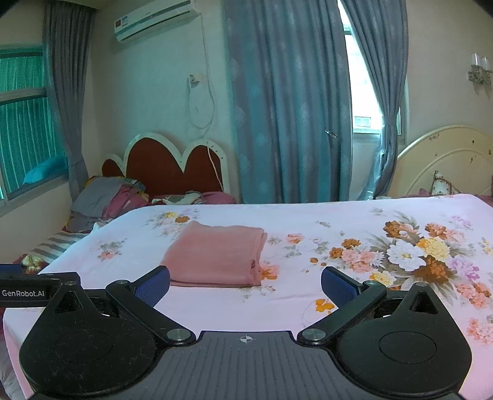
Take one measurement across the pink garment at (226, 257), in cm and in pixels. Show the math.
Real size ~ 23.8 cm
Edge pixels: (166, 251), (259, 261)
Apparent size = sqrt((259 - 166)**2 + (261 - 251)**2) = 94 px
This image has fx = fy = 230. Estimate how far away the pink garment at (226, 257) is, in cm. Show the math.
Distance = focal length * real size / apparent size = 230 * 23.8 / 94 = 58.2 cm
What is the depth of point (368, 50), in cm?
113.8
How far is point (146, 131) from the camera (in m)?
1.841
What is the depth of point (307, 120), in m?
1.445
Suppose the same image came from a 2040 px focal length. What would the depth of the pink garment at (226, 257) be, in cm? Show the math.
Distance = focal length * real size / apparent size = 2040 * 23.8 / 94 = 516.5 cm
